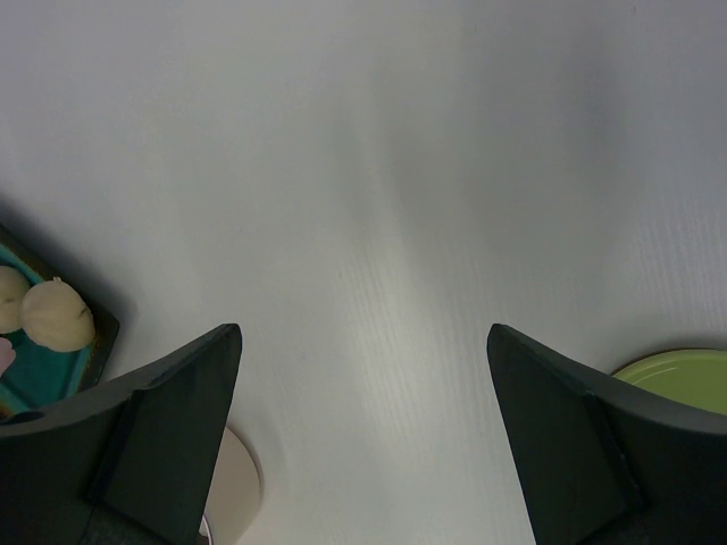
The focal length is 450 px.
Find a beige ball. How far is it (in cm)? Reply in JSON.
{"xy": [57, 318], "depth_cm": 33.3}
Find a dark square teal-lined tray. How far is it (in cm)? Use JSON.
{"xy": [41, 377], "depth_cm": 40.7}
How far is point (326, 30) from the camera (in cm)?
26.2
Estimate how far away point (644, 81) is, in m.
0.213
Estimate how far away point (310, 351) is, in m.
0.309
